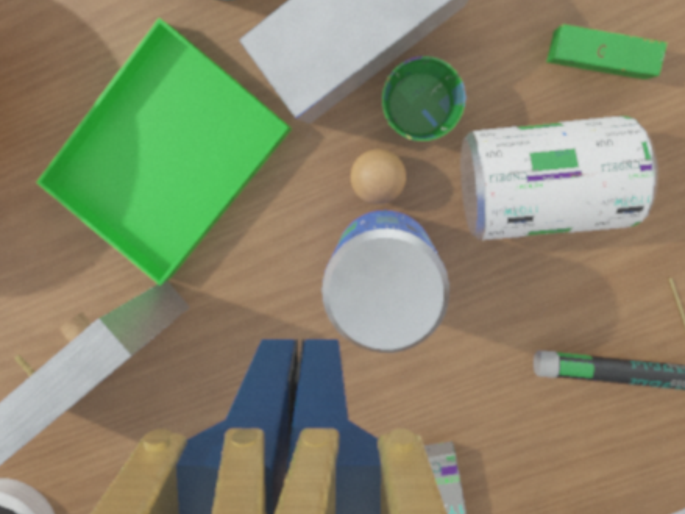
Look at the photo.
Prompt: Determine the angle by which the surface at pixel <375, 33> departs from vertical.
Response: ~90 degrees

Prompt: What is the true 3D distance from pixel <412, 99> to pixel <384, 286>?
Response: ~15.9 cm

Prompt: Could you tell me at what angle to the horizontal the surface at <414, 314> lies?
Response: ~0 degrees

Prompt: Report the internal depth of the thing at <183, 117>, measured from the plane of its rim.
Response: ~1.9 cm

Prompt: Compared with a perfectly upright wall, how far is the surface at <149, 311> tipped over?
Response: ~0 degrees

